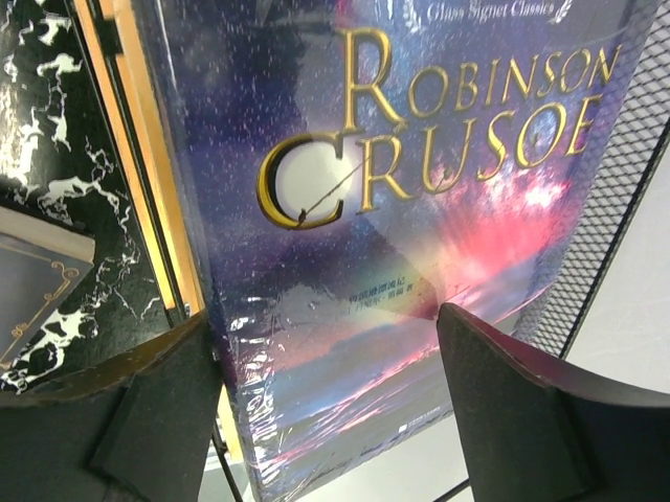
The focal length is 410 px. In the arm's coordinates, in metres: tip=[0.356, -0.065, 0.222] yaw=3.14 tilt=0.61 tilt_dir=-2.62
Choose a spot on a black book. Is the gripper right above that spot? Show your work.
Black book: at (45, 253)
Where the gripper would land: (334, 308)
Gap right in the picture ≈ -0.103 m
Gap up in the picture ≈ -0.034 m (measured parallel to the ground, though from here the point appears above the landing spot)
Picture right, in the arm's axes = (cos(yaw), sin(yaw)) = (cos(3.14), sin(3.14)) = (-1.000, 0.002)
Picture up, in the arm's axes = (-sin(yaw), cos(yaw)) = (-0.002, -1.000)
Move = gap right × picture right + gap up × picture up = -0.103 × (-1.000, 0.002) + (-0.034) × (-0.002, -1.000) = (0.103, 0.034) m
New position = tip + move = (0.356, -0.065) + (0.103, 0.034) = (0.459, -0.031) m
Distance to move = √(0.103² + 0.034²) = 0.108 m
Lined up (within 0.02 m)? 0.108 ≥ 0.02, so no
